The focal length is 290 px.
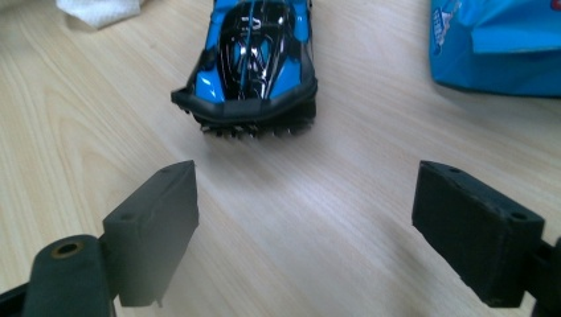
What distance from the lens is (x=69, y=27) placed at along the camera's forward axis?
25.9 centimetres

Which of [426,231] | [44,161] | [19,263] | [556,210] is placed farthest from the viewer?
[44,161]

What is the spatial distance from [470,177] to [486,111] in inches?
3.34

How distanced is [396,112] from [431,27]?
0.060 m

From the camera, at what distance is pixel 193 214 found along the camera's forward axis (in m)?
0.092

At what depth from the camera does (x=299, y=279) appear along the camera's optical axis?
0.114 meters

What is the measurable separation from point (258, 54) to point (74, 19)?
230mm

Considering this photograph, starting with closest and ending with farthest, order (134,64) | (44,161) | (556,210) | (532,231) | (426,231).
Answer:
(532,231), (426,231), (556,210), (44,161), (134,64)

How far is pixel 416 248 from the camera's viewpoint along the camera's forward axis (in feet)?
0.371

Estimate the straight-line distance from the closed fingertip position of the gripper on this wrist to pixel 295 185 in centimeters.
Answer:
2.5

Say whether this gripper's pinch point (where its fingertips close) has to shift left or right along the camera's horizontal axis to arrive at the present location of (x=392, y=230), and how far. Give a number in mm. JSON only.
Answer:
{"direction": "right", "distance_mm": 38}

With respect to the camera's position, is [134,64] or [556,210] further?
[134,64]

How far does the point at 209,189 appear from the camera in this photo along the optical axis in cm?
14.2

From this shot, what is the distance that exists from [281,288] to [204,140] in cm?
8.8

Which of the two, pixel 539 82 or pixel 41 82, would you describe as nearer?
pixel 539 82

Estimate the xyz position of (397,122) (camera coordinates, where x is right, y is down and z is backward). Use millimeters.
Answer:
(60, -18, -147)

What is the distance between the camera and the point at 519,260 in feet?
0.203

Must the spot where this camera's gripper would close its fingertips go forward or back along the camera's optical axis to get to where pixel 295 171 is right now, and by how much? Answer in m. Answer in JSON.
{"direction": "forward", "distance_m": 0.028}

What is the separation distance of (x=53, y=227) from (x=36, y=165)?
51mm

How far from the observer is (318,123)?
155 mm

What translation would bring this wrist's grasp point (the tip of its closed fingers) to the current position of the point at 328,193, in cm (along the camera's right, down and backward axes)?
(1.3, 1.0, -1.9)

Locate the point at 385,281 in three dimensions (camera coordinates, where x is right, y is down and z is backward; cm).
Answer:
(4.0, 4.7, -10.8)

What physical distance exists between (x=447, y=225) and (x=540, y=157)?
0.085 metres

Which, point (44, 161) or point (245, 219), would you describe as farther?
point (44, 161)

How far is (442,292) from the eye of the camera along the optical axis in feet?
0.341

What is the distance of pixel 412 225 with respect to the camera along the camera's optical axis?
0.118 metres

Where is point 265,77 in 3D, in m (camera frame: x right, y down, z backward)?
(-0.007, -0.039, -0.138)
